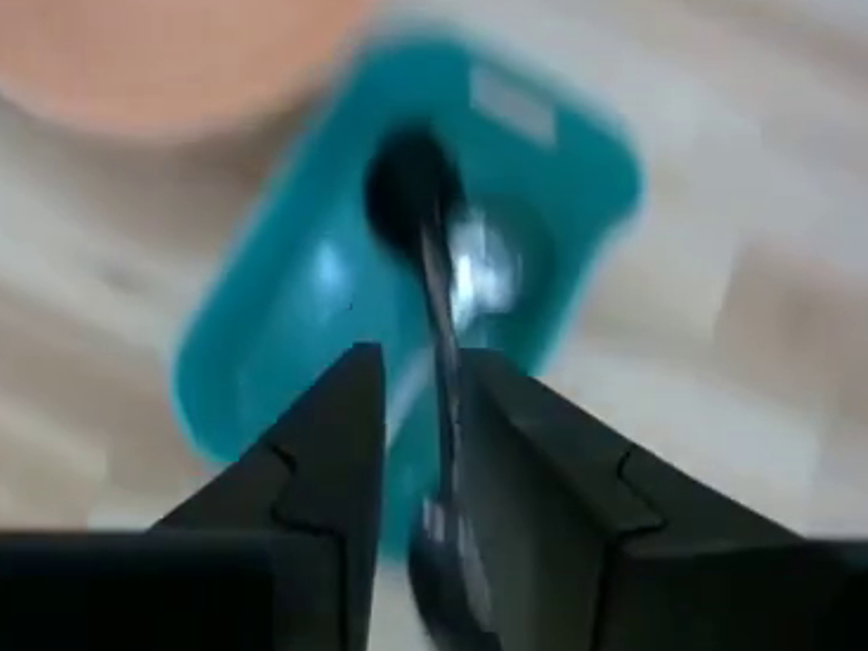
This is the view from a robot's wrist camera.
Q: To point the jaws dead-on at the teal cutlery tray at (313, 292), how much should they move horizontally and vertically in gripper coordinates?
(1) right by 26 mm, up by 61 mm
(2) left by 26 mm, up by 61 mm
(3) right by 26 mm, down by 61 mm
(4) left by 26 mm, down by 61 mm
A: (4)
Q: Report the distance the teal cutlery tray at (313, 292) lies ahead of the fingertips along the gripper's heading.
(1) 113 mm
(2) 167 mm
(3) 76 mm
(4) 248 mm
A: (2)
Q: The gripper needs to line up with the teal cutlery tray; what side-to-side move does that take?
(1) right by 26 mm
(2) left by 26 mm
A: (2)
